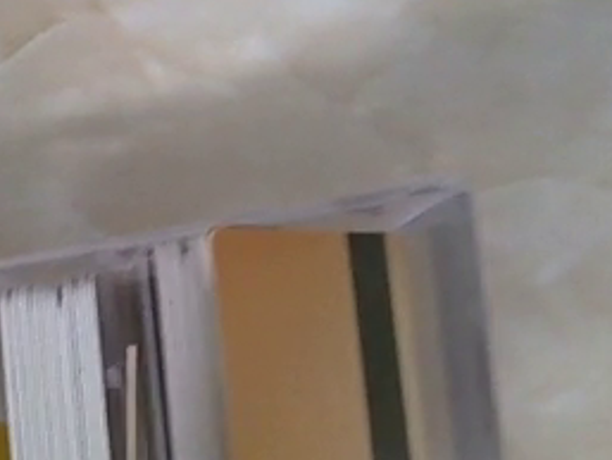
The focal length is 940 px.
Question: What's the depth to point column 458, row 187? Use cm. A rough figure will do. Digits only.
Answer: 21

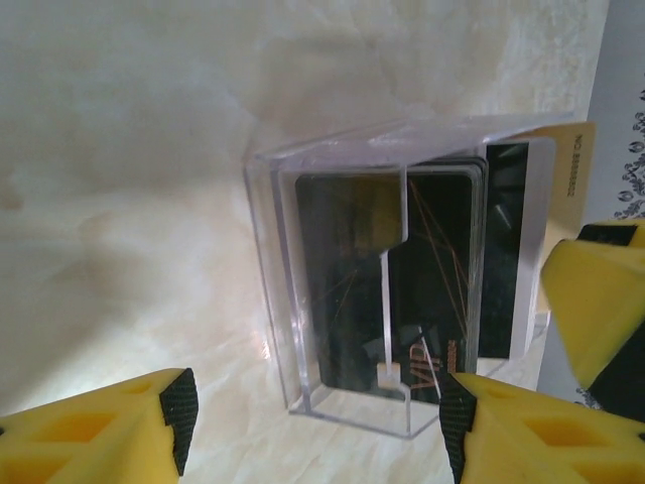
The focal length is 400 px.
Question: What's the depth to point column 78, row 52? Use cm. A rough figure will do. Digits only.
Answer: 9

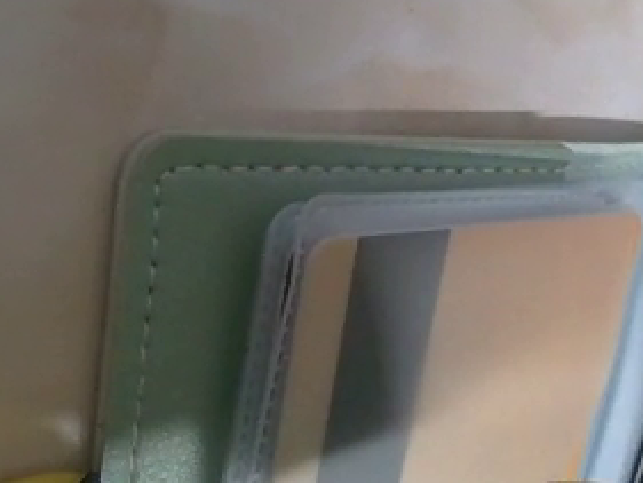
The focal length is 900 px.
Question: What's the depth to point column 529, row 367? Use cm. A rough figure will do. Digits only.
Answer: 12

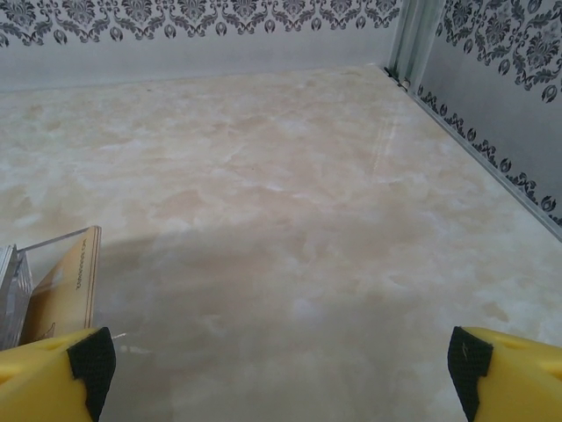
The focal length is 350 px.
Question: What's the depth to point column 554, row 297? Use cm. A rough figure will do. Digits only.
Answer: 20

